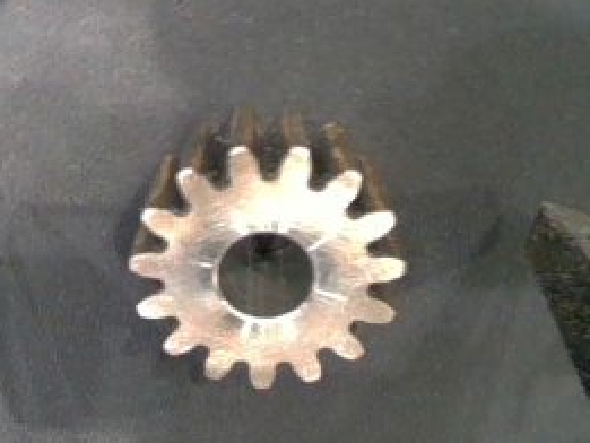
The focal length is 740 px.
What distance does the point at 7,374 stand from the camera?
0.480 feet

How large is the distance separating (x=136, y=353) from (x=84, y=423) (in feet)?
0.073

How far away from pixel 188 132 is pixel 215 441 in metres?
0.069

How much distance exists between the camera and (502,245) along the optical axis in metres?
0.140

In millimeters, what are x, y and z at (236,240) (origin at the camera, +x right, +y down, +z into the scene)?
(-10, 3, 119)

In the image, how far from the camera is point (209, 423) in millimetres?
154

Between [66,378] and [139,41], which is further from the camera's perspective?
[66,378]

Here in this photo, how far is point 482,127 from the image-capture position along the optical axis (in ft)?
0.429

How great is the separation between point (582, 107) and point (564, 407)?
0.063 meters

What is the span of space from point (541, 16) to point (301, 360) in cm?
6.6

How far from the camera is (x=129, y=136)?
128 mm

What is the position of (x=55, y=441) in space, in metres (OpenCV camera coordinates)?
(-0.053, 0.049, 0.154)

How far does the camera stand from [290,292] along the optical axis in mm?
119

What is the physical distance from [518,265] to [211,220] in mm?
63

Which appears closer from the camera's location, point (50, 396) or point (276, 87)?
point (276, 87)

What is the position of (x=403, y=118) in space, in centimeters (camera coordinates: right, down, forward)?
(1.8, -1.7, 12.9)

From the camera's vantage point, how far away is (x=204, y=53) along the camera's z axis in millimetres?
123

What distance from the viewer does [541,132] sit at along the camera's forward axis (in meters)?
0.132

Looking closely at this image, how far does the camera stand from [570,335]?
117mm

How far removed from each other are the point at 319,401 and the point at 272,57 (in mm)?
71

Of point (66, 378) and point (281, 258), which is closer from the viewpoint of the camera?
point (281, 258)
